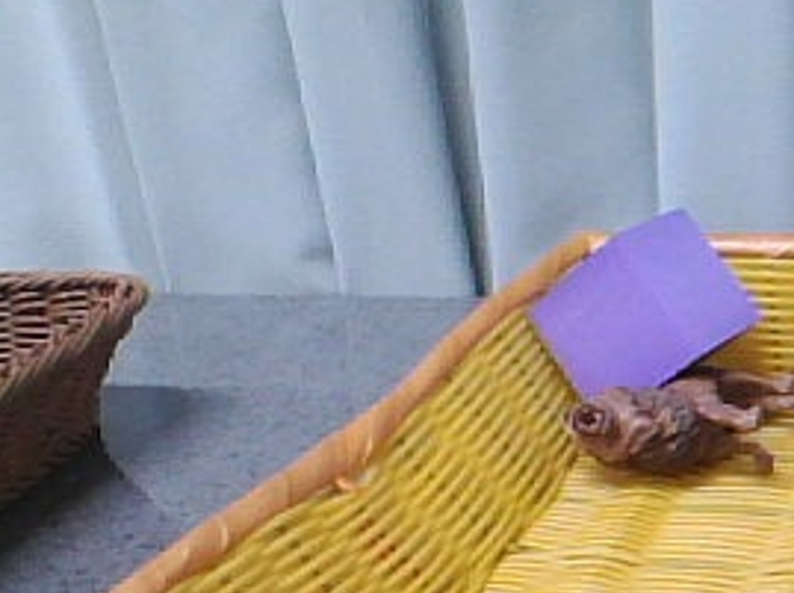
I'm curious how wide the purple block @ column 653, row 302 is. Report lengths in centimetres. Just the number.
7.9
Need depth of the purple block @ column 653, row 302 from the camera. Report lengths in centimetres. Just the number.
58.1
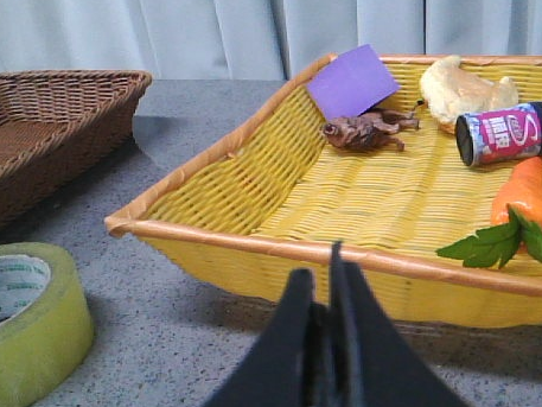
Need depth of the yellow basket @ column 256, row 209 from the camera. Report lengths in centimetres. Just the number.
46.5
